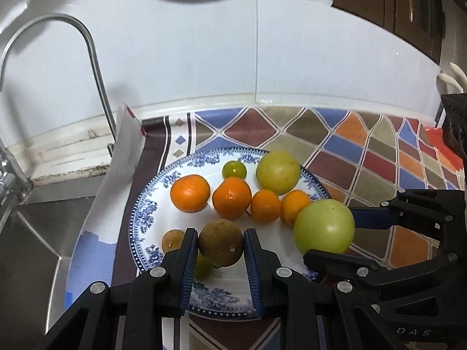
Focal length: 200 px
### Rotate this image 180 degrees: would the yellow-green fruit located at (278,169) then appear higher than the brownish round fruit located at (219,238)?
no

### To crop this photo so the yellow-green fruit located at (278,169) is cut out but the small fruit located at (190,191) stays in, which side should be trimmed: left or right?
right

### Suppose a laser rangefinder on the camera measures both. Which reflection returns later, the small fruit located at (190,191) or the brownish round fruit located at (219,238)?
the small fruit

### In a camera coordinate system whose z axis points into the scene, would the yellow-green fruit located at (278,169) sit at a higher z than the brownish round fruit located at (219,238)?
yes

